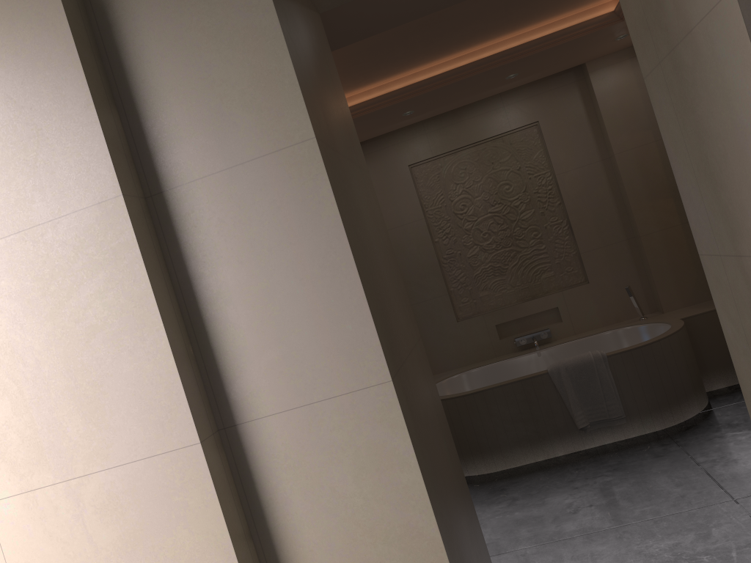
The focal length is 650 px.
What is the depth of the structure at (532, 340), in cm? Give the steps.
Endpoints: (514, 344), (550, 333)
True span ≈ 29.1 cm
Apparent span = √((550 − 514)² + (344 − 333)²) = 38 px
Distance from the camera = focal length × true span / apparent span = 650 × 29.1 / 38 = 497.8 cm
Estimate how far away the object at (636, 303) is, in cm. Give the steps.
Endpoints: (626, 286), (644, 319)
True span ≈ 28.2 cm
Apparent span = √((644 − 626)² + (319 − 286)²) = 38 px
Distance from the camera = focal length × true span / apparent span = 650 × 28.2 / 38 = 482.4 cm
